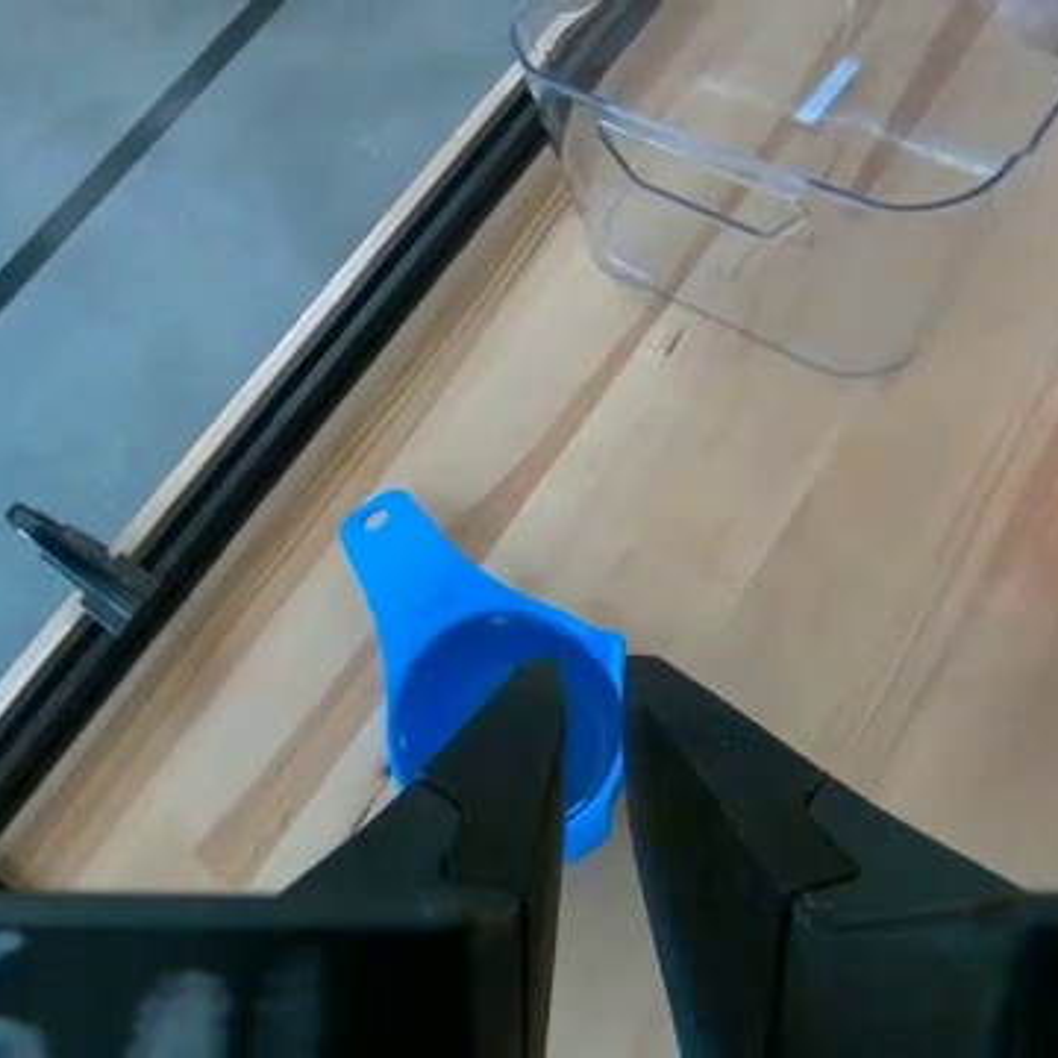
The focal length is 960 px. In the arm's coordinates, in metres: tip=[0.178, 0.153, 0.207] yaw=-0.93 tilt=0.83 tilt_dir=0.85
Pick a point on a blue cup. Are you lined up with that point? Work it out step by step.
Blue cup: pixel (465, 630)
Spot straight below the gripper: (700, 895)
Offset right in the picture ≈ -0.066 m
Offset up in the picture ≈ 0.077 m
Picture right, in the arm's axes = (cos(yaw), sin(yaw)) = (cos(-0.93), sin(-0.93)) = (0.598, -0.802)
Picture up, in the arm's axes = (-sin(yaw), cos(yaw)) = (0.802, 0.598)
Move = offset right × picture right + offset up × picture up = -0.066 × (0.598, -0.802) + 0.077 × (0.802, 0.598) = (0.022, 0.099) m
Target = tip + move = (0.178, 0.153) + (0.022, 0.099) = (0.200, 0.252) m
Distance to move = √(0.022² + 0.099²) = 0.101 m
Lined up (within 0.02 m)? 0.101 ≥ 0.02, so no
